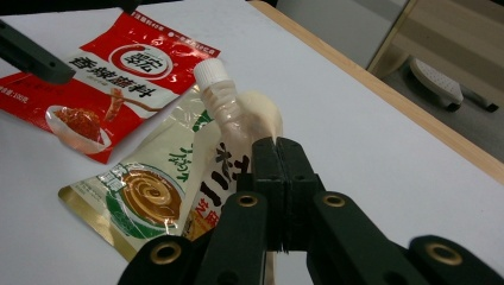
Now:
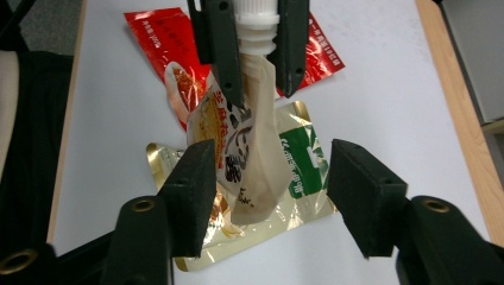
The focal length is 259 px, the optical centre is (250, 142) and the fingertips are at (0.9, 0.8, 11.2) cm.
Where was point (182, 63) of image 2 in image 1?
[61, 103]
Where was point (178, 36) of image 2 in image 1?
[45, 84]
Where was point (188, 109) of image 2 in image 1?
[95, 140]
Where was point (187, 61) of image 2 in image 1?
[66, 99]
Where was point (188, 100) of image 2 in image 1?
[86, 130]
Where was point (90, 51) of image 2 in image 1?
out of view
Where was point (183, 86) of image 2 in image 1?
[74, 121]
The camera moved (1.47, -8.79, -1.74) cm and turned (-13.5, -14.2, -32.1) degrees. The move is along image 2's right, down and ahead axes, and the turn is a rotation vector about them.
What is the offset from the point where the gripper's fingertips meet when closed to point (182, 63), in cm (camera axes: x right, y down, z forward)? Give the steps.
Match in image 1: (61, 103)
Lens distortion: small
With the camera's turn undone = (61, 103) rotated by (13.5, 14.2, 32.1) degrees = (192, -29)
Disparity in y = -29 − 63 = -92 px
Pixels from centre = -29 − 142 = -171 px
Depth = (focal length × move down − pixels from centre × move ahead) / disparity = (259 × (-8.79) − (-171) × (-1.74)) / (-92) = (-2276.61 − 297.54) / (-92) = -2574.15 / (-92) = 28.0 cm
Right of the camera ≈ -7.5 cm
Down from the camera ≈ -8.7 cm
Offset = (right, down, depth) − fingertips = (-7.5, -8.7, 28.0) − (0.9, 0.8, 11.2) = (-8.4, -9.5, 16.8) cm
Is that point where the fingertips would close? no
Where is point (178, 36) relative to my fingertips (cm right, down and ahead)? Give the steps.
Match in image 1: (45, 84)
Lens distortion: small
With the camera's turn undone = (45, 84) rotated by (13.5, 14.2, 32.1) degrees = (188, -55)
Disparity in y = -55 − 36 = -91 px
Pixels from centre = -55 − 142 = -197 px
Depth = (focal length × move down − pixels from centre × move ahead) / disparity = (259 × (-8.79) − (-197) × (-1.74)) / (-91) = (-2276.61 − 342.78) / (-91) = -2619.39 / (-91) = 28.8 cm
Right of the camera ≈ -8.1 cm
Down from the camera ≈ -12.0 cm
Offset = (right, down, depth) − fingertips = (-8.1, -12.0, 28.8) − (0.9, 0.8, 11.2) = (-9.0, -12.8, 17.6) cm
Is that point where the fingertips would close? no
